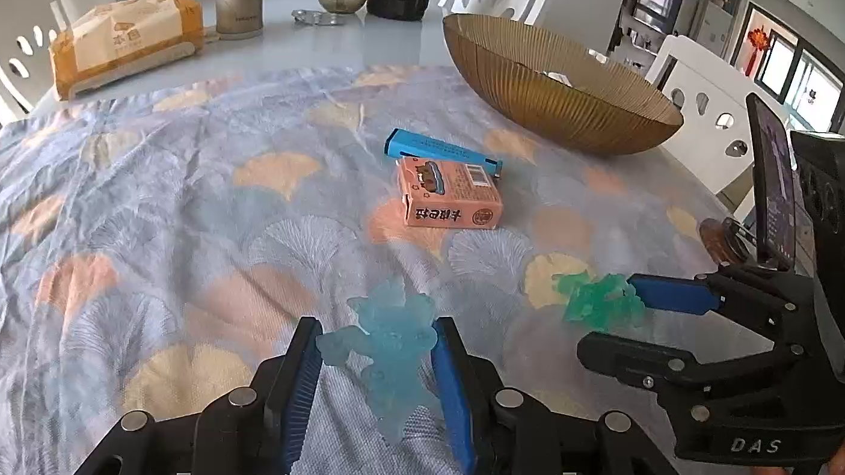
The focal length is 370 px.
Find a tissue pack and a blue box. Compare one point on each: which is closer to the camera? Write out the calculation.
Tissue pack: at (125, 39), depth ≈ 30.3 cm
Blue box: at (438, 150), depth ≈ 24.3 cm
Comparison: 24.3 < 30.3
Closer: blue box
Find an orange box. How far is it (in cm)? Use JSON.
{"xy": [450, 195], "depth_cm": 19.6}
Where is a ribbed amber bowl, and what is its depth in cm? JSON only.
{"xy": [559, 90], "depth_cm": 22.2}
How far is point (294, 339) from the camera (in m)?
0.097
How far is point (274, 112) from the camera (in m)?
0.280
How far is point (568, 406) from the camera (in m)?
0.133
